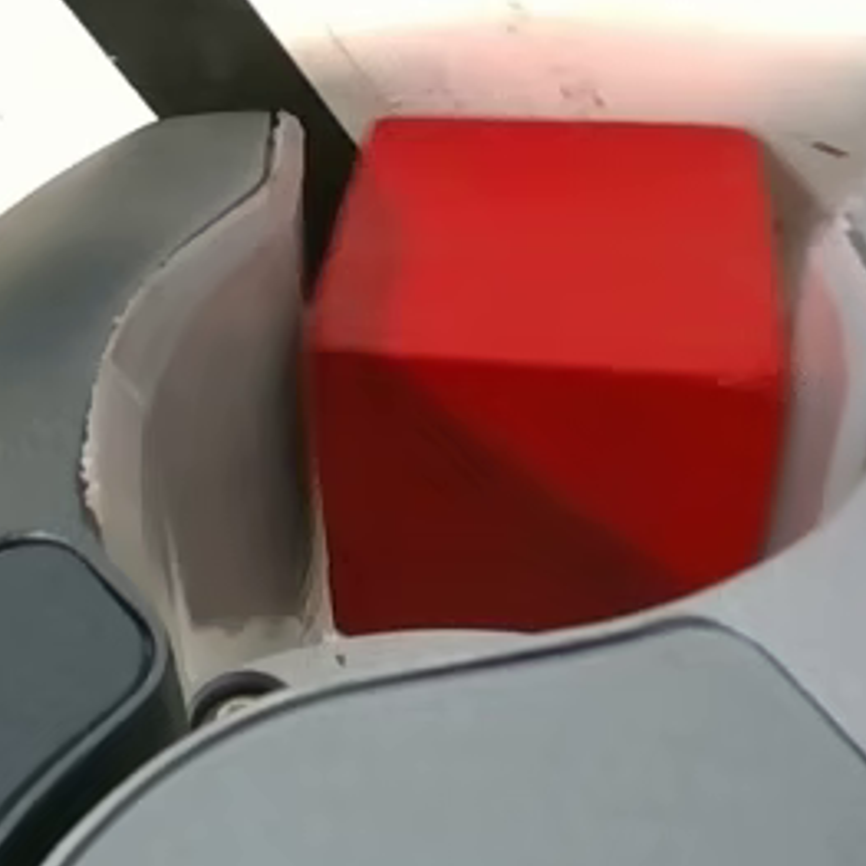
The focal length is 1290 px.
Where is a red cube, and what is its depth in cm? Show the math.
Location: (544, 367)
Edge pixels: (311, 373), (788, 373)
Apparent span = 788 − 311 = 477 px
Physical span ≈ 3.8 cm
Depth = focal length × physical span ÷ apparent span = 1290 × 3.8 ÷ 477 = 10.3 cm
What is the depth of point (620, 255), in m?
0.115
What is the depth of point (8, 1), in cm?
14.2
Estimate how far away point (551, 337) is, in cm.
10.6
